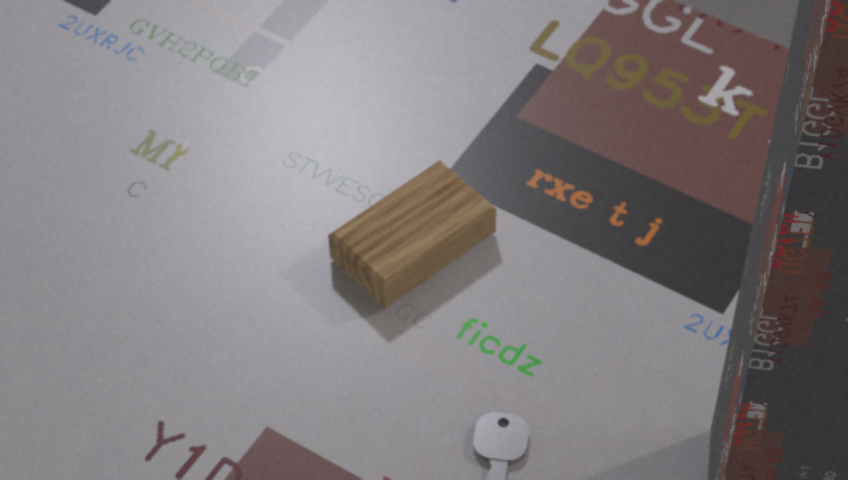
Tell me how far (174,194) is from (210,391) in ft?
0.298

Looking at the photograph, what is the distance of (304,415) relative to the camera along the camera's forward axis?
0.627 meters

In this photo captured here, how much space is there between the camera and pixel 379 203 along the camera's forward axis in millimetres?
663

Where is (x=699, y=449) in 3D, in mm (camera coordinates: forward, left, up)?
(616, -93, -71)

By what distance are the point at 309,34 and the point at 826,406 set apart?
0.310 m

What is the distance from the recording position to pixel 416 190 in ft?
2.189

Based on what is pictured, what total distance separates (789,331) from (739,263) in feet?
0.610

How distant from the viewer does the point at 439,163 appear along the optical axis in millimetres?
675

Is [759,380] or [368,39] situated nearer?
[759,380]

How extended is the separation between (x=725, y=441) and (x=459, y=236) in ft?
0.480

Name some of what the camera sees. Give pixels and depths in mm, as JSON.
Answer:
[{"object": "key", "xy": [500, 442], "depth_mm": 615}]

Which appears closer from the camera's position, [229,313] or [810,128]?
[810,128]

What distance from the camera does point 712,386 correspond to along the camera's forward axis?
2.074 ft

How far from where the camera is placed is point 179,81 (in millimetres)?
724

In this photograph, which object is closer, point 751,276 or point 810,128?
point 810,128

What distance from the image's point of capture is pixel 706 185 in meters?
0.688

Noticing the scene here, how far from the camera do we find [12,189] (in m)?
0.691

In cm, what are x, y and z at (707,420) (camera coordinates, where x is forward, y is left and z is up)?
(62.3, -9.7, -6.2)
